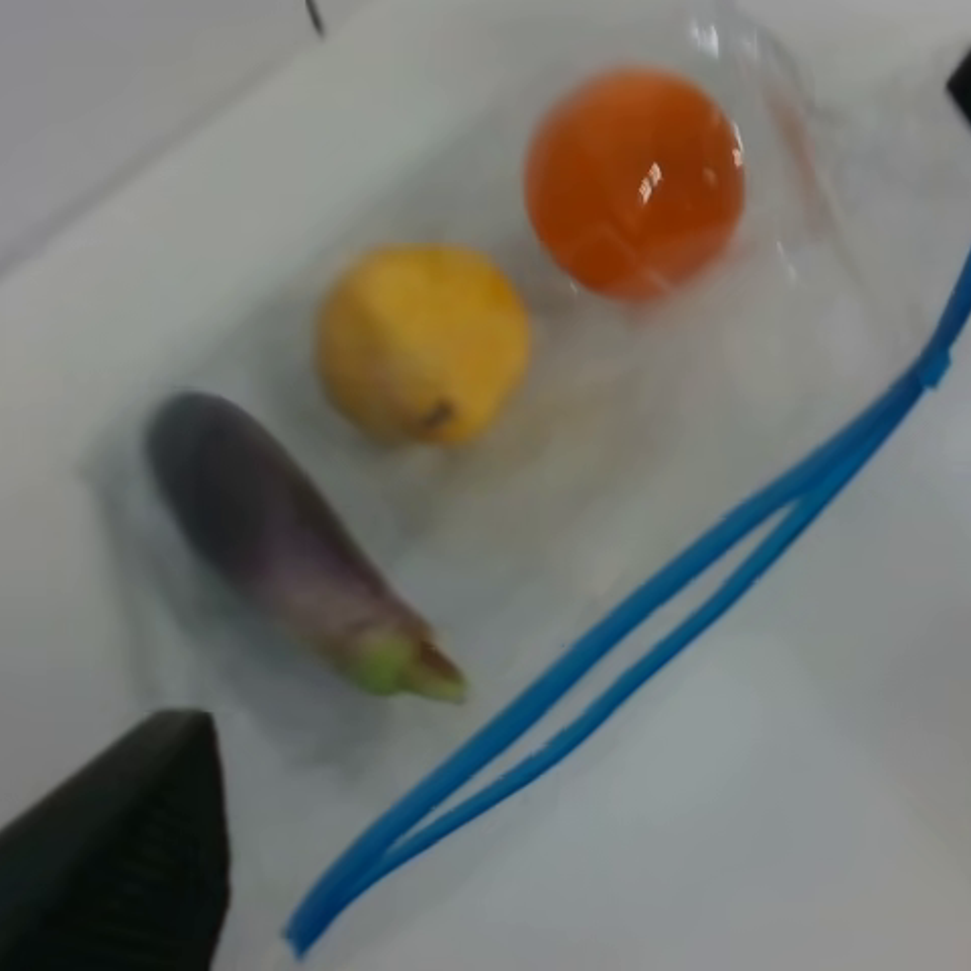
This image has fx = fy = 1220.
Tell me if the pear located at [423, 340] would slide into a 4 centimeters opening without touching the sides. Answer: no
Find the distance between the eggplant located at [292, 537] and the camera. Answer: 38.7 centimeters
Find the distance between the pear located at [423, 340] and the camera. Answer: 38.8 centimeters
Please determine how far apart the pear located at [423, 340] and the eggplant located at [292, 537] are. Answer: 7.4 centimeters
